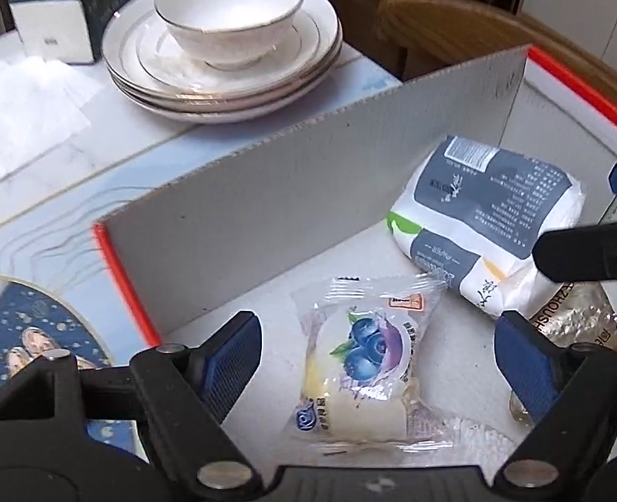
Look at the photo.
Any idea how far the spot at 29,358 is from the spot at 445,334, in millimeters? Approximately 239 millimeters.
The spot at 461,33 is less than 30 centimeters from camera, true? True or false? False.
